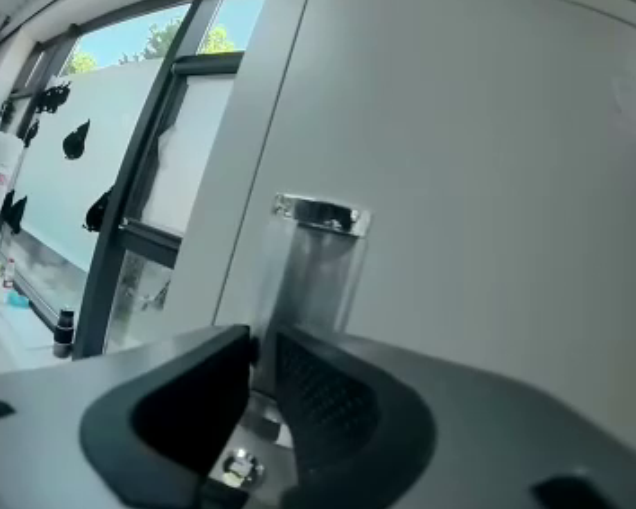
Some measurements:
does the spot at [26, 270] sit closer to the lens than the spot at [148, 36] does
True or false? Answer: False
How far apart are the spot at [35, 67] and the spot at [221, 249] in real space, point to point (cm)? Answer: 364.4
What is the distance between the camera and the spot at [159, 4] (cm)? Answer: 108.5
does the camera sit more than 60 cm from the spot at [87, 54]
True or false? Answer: True
